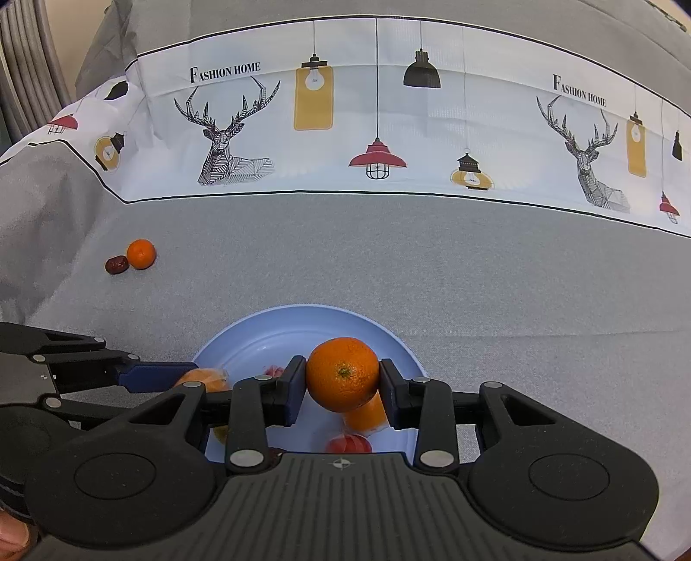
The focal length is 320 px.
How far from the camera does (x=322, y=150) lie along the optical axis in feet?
1.490

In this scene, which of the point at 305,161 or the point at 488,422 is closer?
the point at 488,422

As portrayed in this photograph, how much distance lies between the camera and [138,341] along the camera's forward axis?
0.931ft

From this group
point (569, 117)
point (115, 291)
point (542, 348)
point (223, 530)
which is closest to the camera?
point (223, 530)

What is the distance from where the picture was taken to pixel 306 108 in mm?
448

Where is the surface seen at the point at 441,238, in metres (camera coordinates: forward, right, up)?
(0.356, 0.113, 0.059)

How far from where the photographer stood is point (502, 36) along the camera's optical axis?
0.353 m

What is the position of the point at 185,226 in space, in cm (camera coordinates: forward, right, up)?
(39.2, -21.2, 8.5)

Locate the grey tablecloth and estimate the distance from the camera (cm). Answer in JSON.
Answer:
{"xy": [474, 268], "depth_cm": 32.8}

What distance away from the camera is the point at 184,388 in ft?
0.284

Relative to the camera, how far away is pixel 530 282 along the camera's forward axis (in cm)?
31.3

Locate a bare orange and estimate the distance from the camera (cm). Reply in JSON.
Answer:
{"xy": [342, 373], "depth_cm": 13.0}

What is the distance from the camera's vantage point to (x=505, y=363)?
0.845 feet

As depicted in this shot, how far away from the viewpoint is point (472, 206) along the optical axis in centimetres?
39.2

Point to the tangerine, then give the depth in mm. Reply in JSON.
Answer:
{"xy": [141, 253], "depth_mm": 332}

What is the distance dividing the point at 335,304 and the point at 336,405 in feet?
0.597

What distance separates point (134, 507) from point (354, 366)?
103mm

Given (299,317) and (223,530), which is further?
(299,317)

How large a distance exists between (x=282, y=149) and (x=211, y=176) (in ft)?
0.391

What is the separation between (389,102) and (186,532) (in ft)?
1.708
